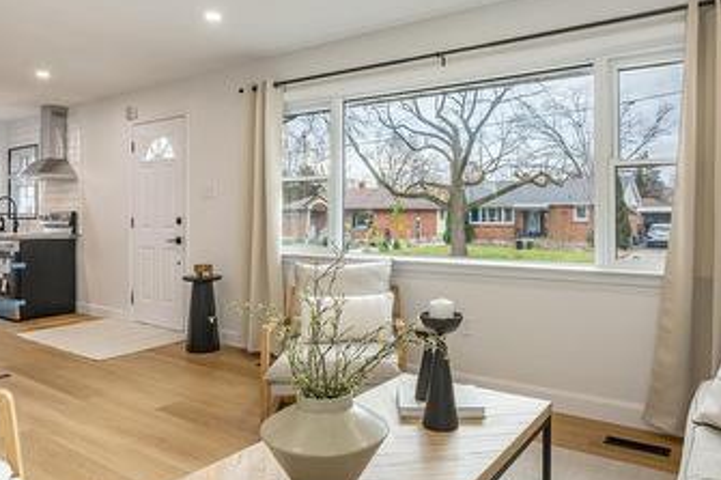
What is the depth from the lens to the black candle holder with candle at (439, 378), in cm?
176.4
